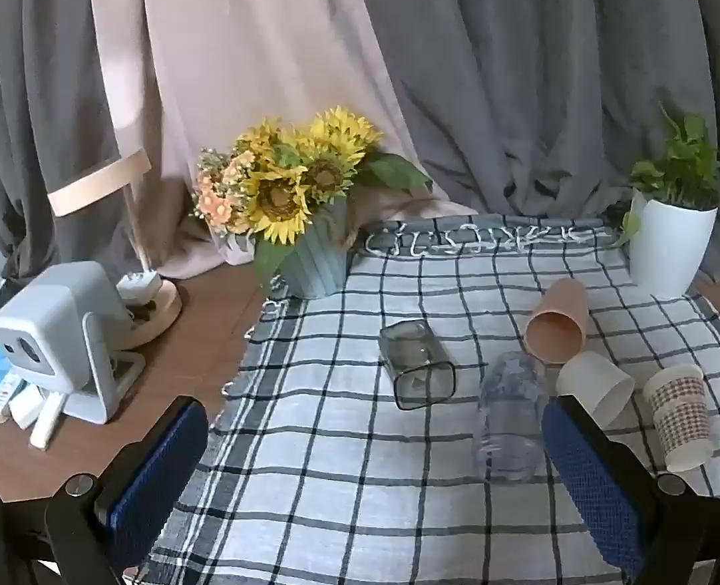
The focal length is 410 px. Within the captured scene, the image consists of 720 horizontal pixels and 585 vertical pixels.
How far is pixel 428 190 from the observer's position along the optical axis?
0.703 metres

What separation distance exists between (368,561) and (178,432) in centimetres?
28.9

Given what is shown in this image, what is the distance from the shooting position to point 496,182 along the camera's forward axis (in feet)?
2.086

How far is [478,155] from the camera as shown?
0.613 metres

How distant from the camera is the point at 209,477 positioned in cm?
38.3

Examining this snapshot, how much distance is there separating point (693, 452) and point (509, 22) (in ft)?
1.954

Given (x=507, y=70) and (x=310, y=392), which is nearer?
(x=310, y=392)

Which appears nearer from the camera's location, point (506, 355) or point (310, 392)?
point (506, 355)

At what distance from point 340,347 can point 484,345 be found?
0.186m

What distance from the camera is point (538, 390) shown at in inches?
13.56

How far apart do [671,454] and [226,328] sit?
0.610m

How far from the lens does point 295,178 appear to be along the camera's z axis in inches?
17.68

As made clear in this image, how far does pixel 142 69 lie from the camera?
57.6cm

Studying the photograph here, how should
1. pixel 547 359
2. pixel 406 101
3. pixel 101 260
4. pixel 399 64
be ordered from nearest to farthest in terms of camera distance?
pixel 547 359 < pixel 399 64 < pixel 406 101 < pixel 101 260

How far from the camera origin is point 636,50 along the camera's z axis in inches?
17.27

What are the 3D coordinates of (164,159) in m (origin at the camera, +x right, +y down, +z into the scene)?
(-0.390, -0.260, 0.713)

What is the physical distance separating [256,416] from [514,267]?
0.450 m

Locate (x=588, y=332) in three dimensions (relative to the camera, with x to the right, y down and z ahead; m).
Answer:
(0.299, 0.054, 0.477)

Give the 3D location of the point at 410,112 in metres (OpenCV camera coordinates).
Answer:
(0.086, -0.307, 0.649)

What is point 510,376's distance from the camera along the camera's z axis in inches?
14.10

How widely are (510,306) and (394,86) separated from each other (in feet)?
1.339

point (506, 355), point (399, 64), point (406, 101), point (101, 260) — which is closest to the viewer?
point (506, 355)
